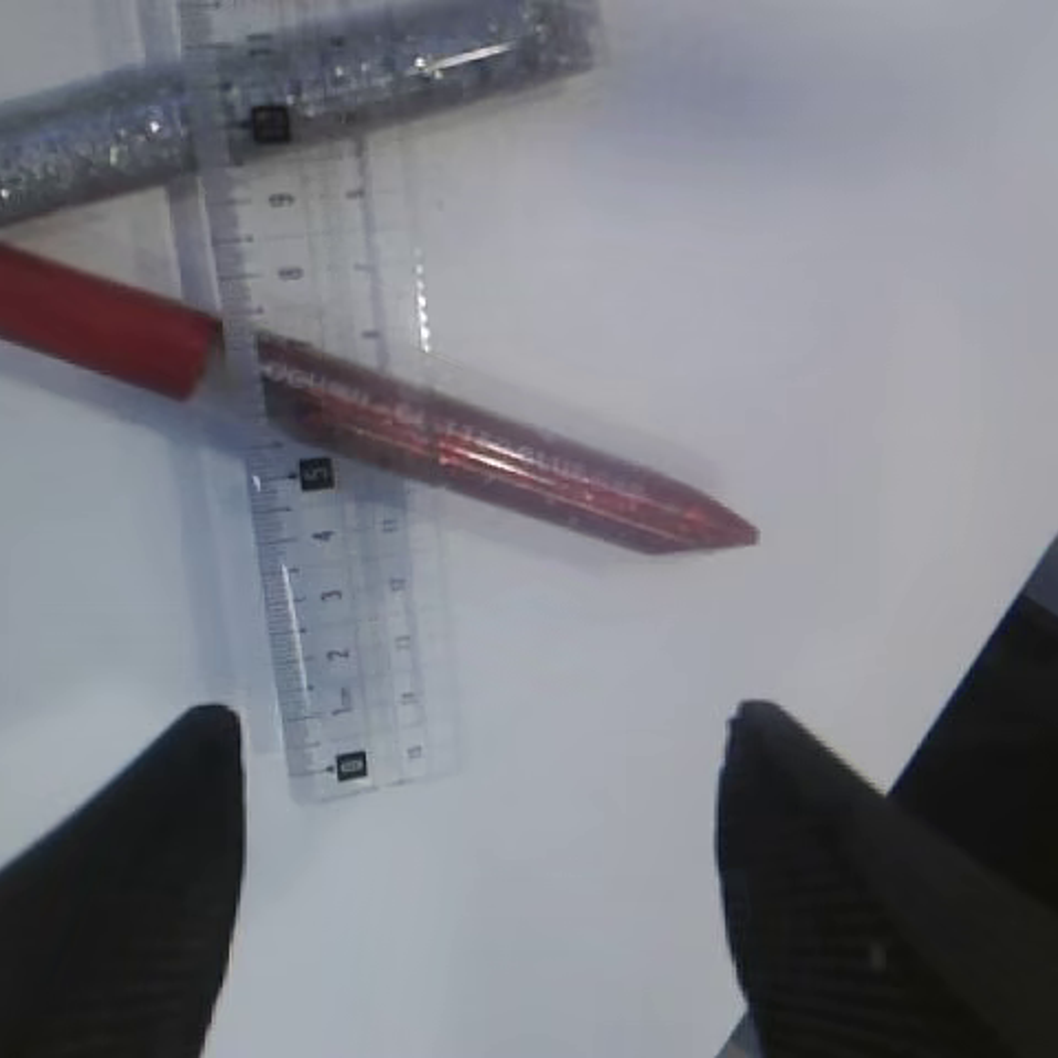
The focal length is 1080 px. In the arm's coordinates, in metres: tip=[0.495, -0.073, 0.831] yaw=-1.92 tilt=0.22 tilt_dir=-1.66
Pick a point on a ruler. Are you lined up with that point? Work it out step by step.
Ruler: at (320, 554)
Spot straight below the gripper: (394, 562)
Offset right in the picture ≈ -0.012 m
Offset up in the picture ≈ 0.002 m
Picture right, in the arm's axes = (cos(yaw), sin(yaw)) = (cos(-1.92), sin(-1.92)) = (-0.342, -0.940)
Picture up, in the arm's axes = (-sin(yaw), cos(yaw)) = (0.940, -0.342)
Move = offset right × picture right + offset up × picture up = -0.012 × (-0.342, -0.940) + 0.002 × (0.940, -0.342) = (0.006, 0.011) m
New position = tip + move = (0.495, -0.073) + (0.006, 0.011) = (0.501, -0.062) m
Length of the move = √(0.006² + 0.011²) = 0.013 m
Lined up (within 0.02 m)? 0.013 < 0.02, so yes
